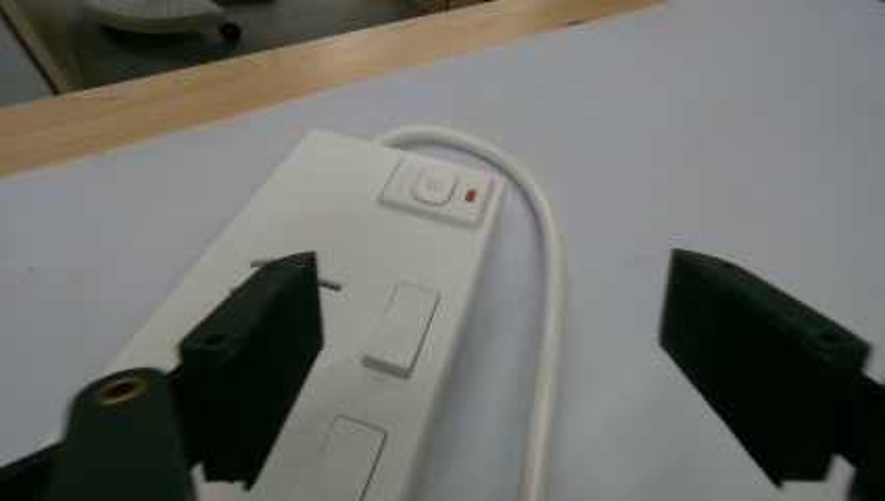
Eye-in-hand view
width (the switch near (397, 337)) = 1.3 cm
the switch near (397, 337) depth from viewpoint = 13.0 cm
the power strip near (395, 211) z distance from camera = 16.2 cm
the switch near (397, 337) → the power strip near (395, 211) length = 5.0 cm
